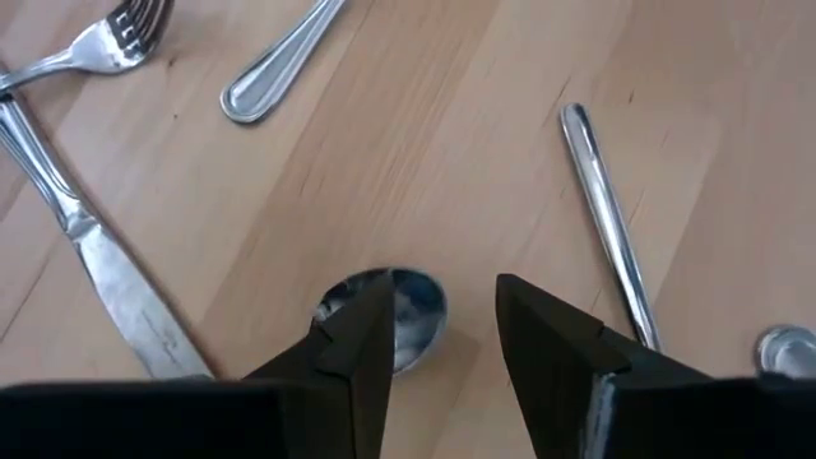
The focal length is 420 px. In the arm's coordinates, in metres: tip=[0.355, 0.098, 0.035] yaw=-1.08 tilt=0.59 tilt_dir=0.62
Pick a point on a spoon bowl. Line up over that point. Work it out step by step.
Spoon bowl: at (407, 313)
Where the gripper would land: (445, 302)
Gap right in the picture ≈ -0.012 m
Gap up in the picture ≈ -0.004 m
Picture right, in the arm's axes = (cos(yaw), sin(yaw)) = (cos(-1.08), sin(-1.08)) = (0.471, -0.882)
Picture up, in the arm's axes = (-sin(yaw), cos(yaw)) = (0.882, 0.471)
Move = gap right · picture right + gap up · picture up = -0.012 · (0.471, -0.882) + (-0.004) · (0.882, 0.471) = (-0.009, 0.009) m
New position = tip + move = (0.355, 0.098) + (-0.009, 0.009) = (0.346, 0.107) m
Length of the move = √((-0.009)² + 0.009²) = 0.013 m
Lined up before the move (within 0.02 m)? 0.013 < 0.02, so yes
